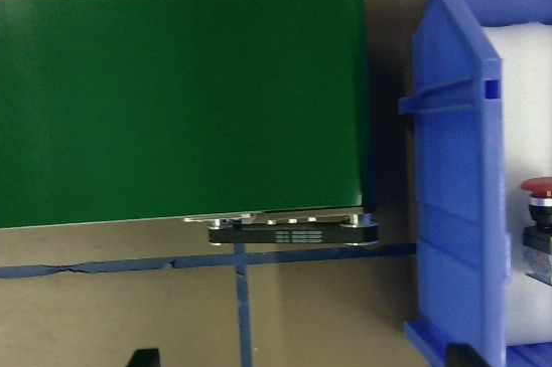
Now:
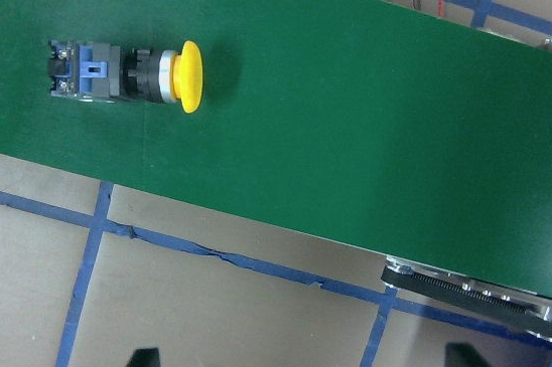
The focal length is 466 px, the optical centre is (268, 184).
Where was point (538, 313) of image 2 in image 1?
[349, 223]
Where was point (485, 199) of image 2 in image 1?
[246, 137]
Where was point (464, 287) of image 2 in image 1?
[270, 222]
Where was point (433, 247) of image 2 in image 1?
[216, 196]
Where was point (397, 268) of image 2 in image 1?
[217, 226]
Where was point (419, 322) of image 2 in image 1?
[277, 269]
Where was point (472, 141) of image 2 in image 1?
[213, 89]
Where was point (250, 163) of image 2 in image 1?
[20, 176]
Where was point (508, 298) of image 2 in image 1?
[314, 218]
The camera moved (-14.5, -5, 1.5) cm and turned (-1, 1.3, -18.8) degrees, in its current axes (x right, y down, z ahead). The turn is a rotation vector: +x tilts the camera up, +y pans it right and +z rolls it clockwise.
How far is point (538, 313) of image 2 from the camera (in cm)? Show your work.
In image 1: (349, 223)
Lens distortion: small
With the camera's turn undone = (349, 223) rotated by (1, -1.3, 18.8) degrees = (323, 237)
Parallax in x = 323 - 538 = -215 px
Pixels from centre = 323 - 268 = 55 px
Depth = (focal length × move right - pixels from centre × move ahead) / parallax = (466 × (-14.5) - 55 × 1.5) / (-215) = (-6757 - 82.5) / (-215) = -6839.5 / (-215) = 31.8 cm
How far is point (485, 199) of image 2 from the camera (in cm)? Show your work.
In image 1: (246, 137)
Lens distortion: small
With the camera's turn undone = (246, 137) rotated by (1, -1.3, 18.8) degrees = (253, 123)
Parallax in x = 253 - 485 = -232 px
Pixels from centre = 253 - 268 = -15 px
Depth = (focal length × move right - pixels from centre × move ahead) / parallax = (466 × (-14.5) - (-15) × 1.5) / (-232) = (-6757 - (-22.5)) / (-232) = -6734.5 / (-232) = 29.0 cm
